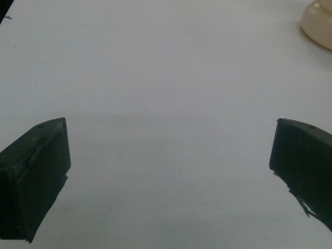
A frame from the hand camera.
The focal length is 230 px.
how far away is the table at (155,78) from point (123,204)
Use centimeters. approximately 10.9 centimeters
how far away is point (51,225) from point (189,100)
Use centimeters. approximately 12.6 centimeters
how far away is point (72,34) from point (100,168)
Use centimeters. approximately 14.9 centimeters
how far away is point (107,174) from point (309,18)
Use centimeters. approximately 29.6 centimeters
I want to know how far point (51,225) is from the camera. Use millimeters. approximately 103 millimeters
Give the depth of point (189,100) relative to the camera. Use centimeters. approximately 18.0 centimeters
